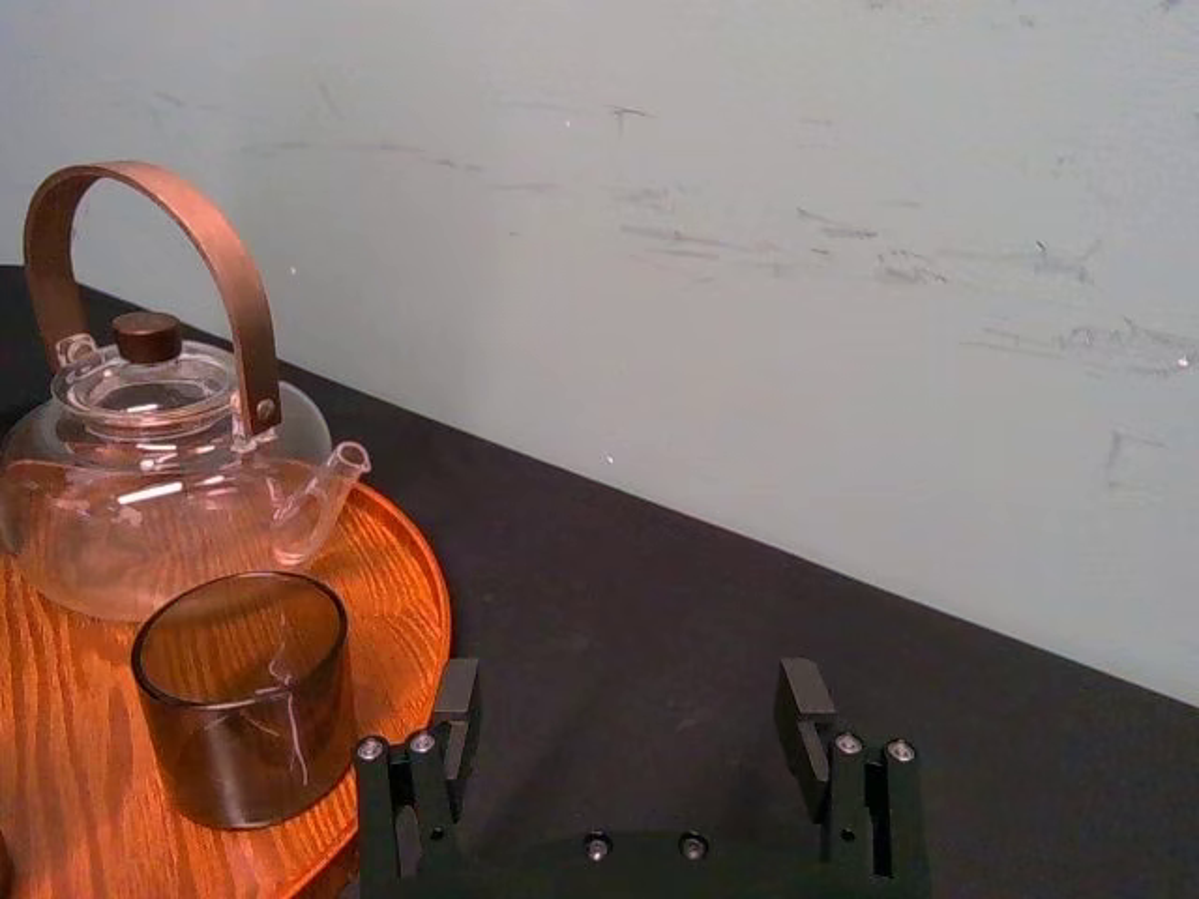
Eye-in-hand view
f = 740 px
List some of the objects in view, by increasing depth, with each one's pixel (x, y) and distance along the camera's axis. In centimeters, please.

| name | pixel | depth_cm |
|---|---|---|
| round wooden tray | [85, 810] | 24.7 |
| brown glass cup | [244, 680] | 28.3 |
| glass teapot | [156, 465] | 30.1 |

